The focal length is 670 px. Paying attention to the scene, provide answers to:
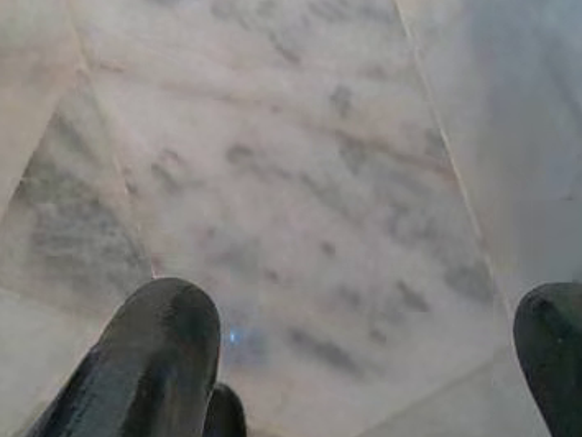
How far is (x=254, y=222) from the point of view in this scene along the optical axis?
66.2cm

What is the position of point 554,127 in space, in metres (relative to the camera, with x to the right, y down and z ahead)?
(0.261, -0.089, 0.671)

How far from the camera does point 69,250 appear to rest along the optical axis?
2.167 feet

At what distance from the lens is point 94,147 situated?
671 mm

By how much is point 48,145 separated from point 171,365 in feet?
2.127

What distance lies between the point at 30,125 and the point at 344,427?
43.4cm

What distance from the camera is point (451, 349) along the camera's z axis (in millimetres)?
647

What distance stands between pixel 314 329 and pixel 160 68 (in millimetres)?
303

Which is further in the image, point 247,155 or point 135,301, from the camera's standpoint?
point 247,155

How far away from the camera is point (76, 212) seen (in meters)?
0.664

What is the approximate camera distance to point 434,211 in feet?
2.173

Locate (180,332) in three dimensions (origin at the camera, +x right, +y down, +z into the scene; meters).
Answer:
(-0.014, 0.014, 0.080)

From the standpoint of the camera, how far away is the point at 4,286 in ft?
2.152

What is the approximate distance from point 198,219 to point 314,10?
239 millimetres

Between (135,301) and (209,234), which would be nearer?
(135,301)

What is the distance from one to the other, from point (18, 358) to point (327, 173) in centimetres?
35.7

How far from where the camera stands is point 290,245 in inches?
25.96

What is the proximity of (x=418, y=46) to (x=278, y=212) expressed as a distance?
0.216 metres

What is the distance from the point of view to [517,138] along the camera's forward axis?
0.670m

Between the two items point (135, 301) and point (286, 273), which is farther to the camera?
point (286, 273)

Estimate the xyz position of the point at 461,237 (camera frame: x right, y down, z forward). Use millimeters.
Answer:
(167, 19, 659)
